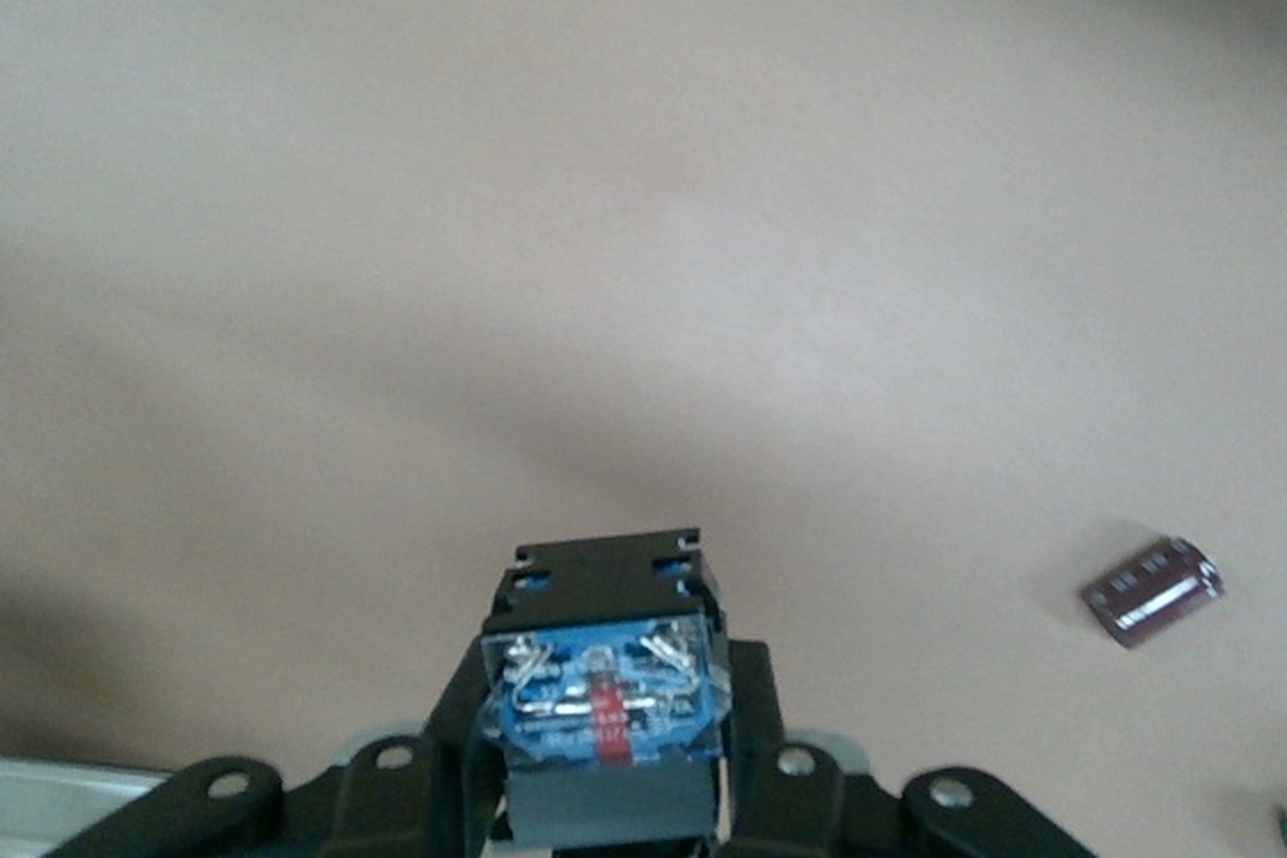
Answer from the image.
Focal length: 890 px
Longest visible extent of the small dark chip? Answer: Roughly 5.5 centimetres.
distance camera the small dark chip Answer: Roughly 39.8 centimetres.
